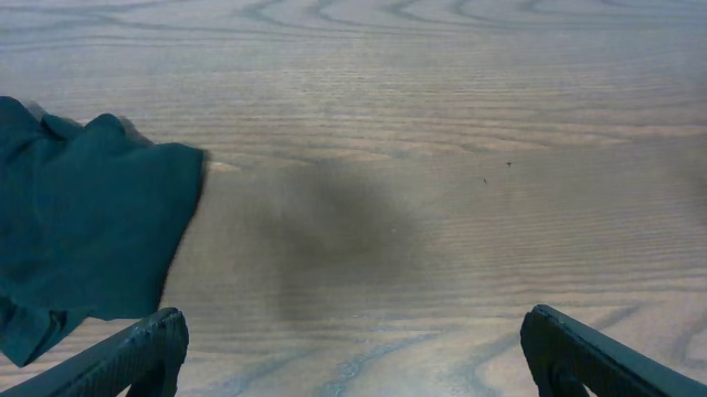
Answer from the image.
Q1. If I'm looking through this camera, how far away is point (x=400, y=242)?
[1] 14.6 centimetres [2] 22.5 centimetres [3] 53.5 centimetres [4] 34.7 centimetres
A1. 4

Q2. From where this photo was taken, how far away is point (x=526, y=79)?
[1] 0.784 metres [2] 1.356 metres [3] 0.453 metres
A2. 3

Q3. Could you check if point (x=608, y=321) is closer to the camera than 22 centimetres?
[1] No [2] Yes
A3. 1

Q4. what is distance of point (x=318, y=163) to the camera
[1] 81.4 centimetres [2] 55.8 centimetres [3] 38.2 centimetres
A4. 3

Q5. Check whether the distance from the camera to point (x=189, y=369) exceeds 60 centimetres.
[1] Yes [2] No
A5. 2

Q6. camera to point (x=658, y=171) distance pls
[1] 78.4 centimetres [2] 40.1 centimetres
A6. 2

